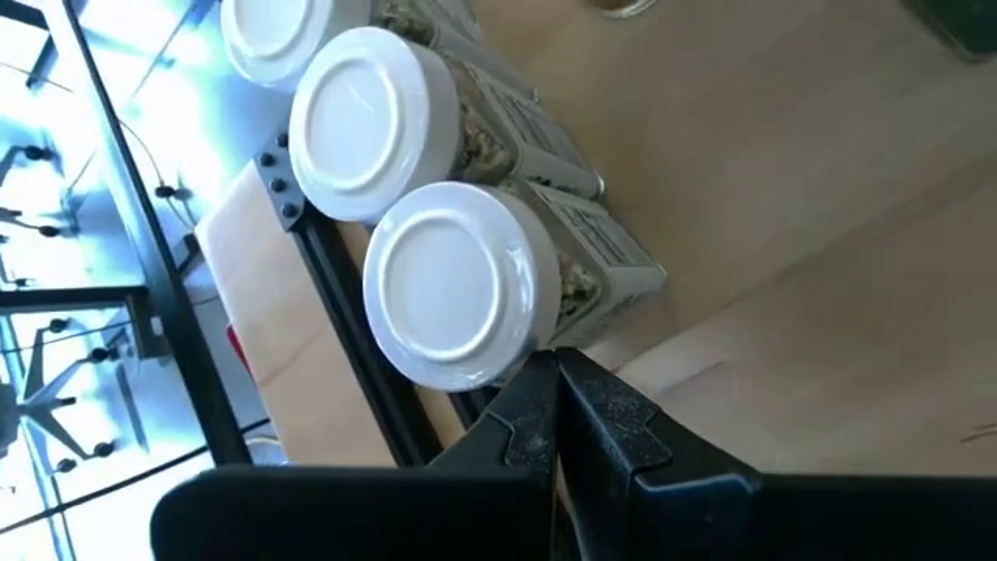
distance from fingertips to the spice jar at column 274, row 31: 11.2 cm
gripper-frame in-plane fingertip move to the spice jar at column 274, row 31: left 7.0 cm; up 7.3 cm
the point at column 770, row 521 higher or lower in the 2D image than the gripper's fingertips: lower
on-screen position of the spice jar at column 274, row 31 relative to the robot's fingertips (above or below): above
